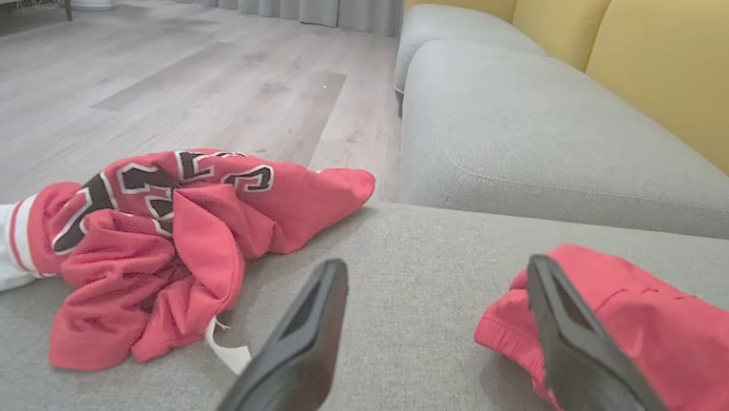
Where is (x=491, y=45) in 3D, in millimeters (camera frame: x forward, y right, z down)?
(1485, 412, -519)

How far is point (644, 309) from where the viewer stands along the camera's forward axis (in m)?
0.20

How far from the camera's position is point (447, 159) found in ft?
2.29

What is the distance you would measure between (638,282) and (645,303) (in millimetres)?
44

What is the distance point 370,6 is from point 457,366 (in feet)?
12.08

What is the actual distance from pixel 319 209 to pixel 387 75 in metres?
2.25

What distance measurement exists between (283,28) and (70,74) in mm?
1647

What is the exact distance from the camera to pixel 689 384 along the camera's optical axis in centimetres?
19.2

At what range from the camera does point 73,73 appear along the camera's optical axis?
1906mm

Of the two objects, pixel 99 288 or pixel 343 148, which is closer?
pixel 99 288

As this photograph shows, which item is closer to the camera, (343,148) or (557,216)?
(557,216)

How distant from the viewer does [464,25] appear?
1.99 metres

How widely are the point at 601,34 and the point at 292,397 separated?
172.1cm

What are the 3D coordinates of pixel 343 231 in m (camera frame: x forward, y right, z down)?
(0.401, -0.017, 0.023)

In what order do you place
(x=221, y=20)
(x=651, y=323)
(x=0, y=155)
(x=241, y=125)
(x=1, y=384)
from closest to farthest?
1. (x=651, y=323)
2. (x=1, y=384)
3. (x=0, y=155)
4. (x=241, y=125)
5. (x=221, y=20)

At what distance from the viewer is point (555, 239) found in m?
0.42

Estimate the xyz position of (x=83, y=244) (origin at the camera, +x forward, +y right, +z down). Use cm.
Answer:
(26.9, -15.0, 2.1)

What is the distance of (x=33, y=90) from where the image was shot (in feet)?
5.55

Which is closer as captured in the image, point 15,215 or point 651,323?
point 651,323

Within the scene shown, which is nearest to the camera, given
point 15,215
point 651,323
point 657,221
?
point 651,323

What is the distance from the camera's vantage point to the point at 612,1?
1.45 m

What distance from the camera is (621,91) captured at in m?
1.27

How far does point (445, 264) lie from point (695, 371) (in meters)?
0.19
